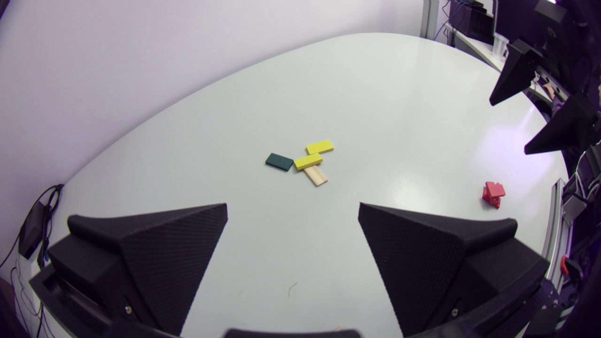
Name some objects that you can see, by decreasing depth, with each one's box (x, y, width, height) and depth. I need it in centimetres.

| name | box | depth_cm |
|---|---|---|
| yellow block | [306, 140, 28, 14] | 35.1 |
| dark green block | [265, 153, 28, 18] | 33.9 |
| yellow block | [294, 153, 29, 17] | 33.0 |
| light wooden block | [304, 165, 24, 21] | 31.3 |

